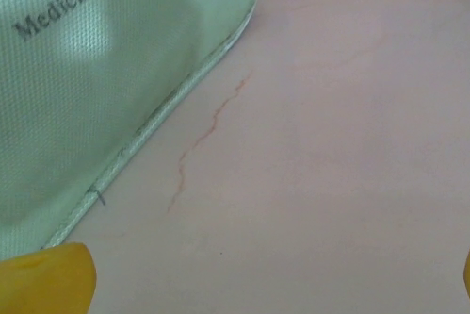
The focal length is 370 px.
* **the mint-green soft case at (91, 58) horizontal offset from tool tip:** 8 cm to the left
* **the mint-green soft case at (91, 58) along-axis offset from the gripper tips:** 8 cm
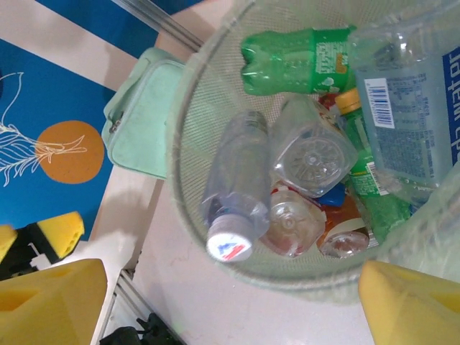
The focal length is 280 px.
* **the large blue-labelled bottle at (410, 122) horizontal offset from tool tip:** 10 cm to the right
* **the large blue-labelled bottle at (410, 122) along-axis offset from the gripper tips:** 9 cm
